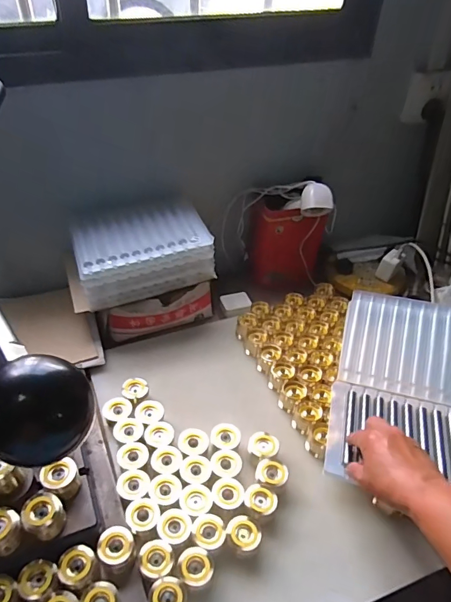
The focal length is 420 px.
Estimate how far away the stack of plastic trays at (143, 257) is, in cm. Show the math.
Edge pixels: (77, 272), (214, 238)
Actual size ~ 24.9 cm
Size in pixels = sqrt((214 - 77)**2 + (272 - 238)**2) = 141 px
Distance from the camera = focal length * actual size / size in pixels = 420 * 24.9 / 141 = 74.2 cm
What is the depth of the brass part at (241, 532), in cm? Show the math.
Edge pixels: (230, 520), (257, 548)
Actual size ~ 4.8 cm
Size in pixels = sqrt((257 - 230)**2 + (548 - 520)**2) = 39 px
Distance from the camera = focal length * actual size / size in pixels = 420 * 4.8 / 39 = 51.7 cm
